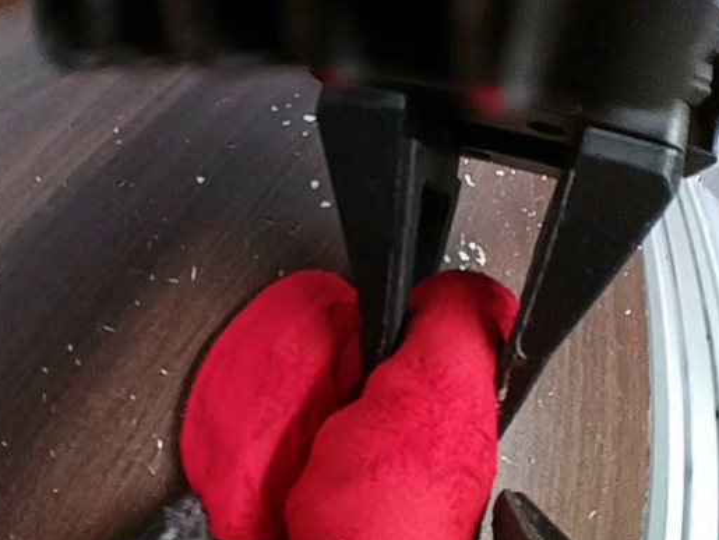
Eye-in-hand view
Camera-to-spot at pixel (28, 465) range? Use cm.
Answer:
8.5 cm
Which is the more distant of the spot at pixel (423, 247) and the spot at pixel (443, 433)?
Answer:
the spot at pixel (423, 247)
For the log: distance between the spot at pixel (443, 433) and the spot at pixel (225, 458)? Use cm.
Answer:
4.8 cm
From the spot at pixel (260, 151), how far is the spot at pixel (423, 247)? Use cm.
Answer:
7.7 cm
